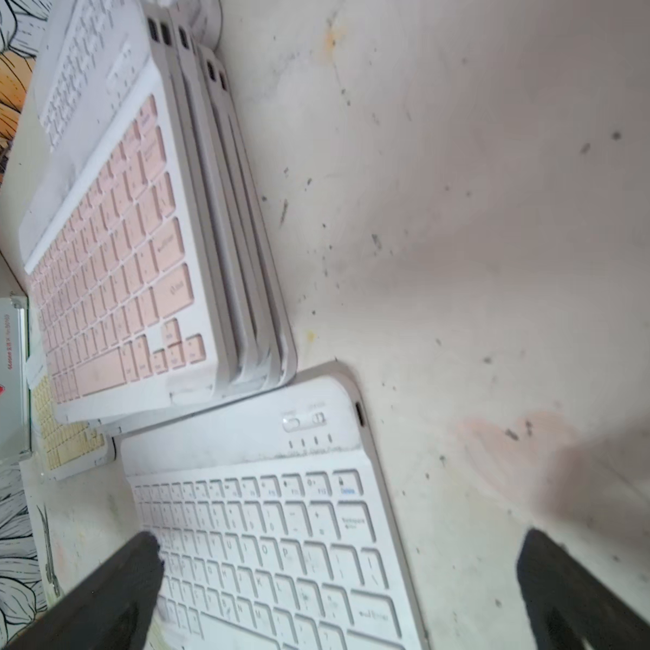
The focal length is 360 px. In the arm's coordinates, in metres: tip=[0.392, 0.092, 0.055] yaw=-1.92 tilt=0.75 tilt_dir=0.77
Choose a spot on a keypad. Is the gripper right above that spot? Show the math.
Keypad: pixel (278, 535)
Going straight down, the gripper lands at: (425, 474)
Offset right in the picture ≈ -0.079 m
Offset up in the picture ≈ -0.058 m
Picture right, in the arm's axes = (cos(yaw), sin(yaw)) = (cos(-1.92), sin(-1.92)) = (-0.342, -0.940)
Picture up, in the arm's axes = (-sin(yaw), cos(yaw)) = (0.940, -0.342)
Move = offset right × picture right + offset up × picture up = -0.079 × (-0.342, -0.940) + (-0.058) × (0.940, -0.342) = (-0.028, 0.094) m
Goal = tip + move = (0.392, 0.092) + (-0.028, 0.094) = (0.364, 0.186) m
Distance to move = √((-0.028)² + 0.094²) = 0.098 m
Lined up (within 0.02 m)? 0.098 ≥ 0.02, so no
